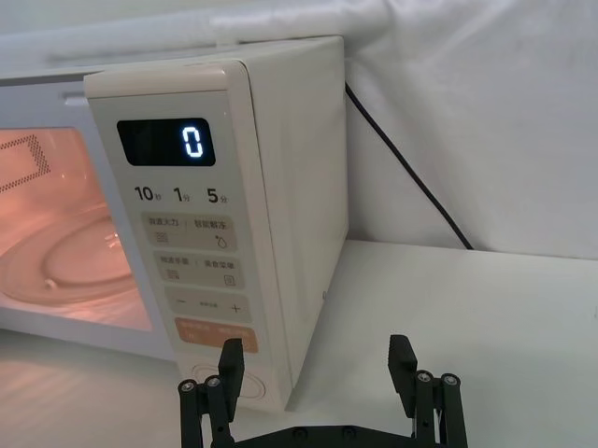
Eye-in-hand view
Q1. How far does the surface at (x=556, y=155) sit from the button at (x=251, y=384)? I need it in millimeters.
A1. 372

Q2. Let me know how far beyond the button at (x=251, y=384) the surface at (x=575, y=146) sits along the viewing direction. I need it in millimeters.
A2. 108

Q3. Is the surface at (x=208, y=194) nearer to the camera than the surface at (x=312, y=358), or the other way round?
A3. surface at (x=208, y=194)

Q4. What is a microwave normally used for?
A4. It is used for heating or cooking food.

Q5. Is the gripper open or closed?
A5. The gripper is open.

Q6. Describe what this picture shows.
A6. A white microwave with a lit display and its door open sits on a white surface in front of a white cloth-like backdrop, with a black cable behind it and black gripper fingers at the bottom of the view.

